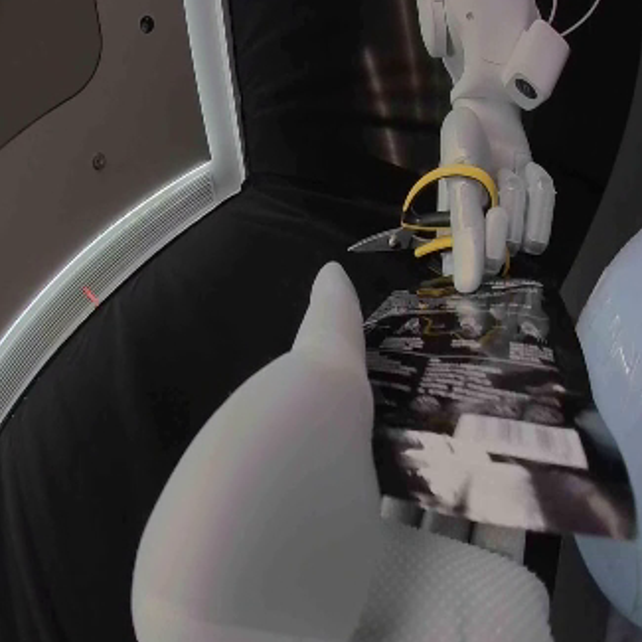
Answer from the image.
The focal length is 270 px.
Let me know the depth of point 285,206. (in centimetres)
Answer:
139.7cm
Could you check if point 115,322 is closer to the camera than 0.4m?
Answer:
no
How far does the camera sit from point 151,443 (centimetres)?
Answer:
63.8cm
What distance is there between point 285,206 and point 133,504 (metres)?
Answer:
1.257m
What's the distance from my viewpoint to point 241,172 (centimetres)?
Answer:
147.8cm
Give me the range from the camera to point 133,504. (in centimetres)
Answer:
53.0cm
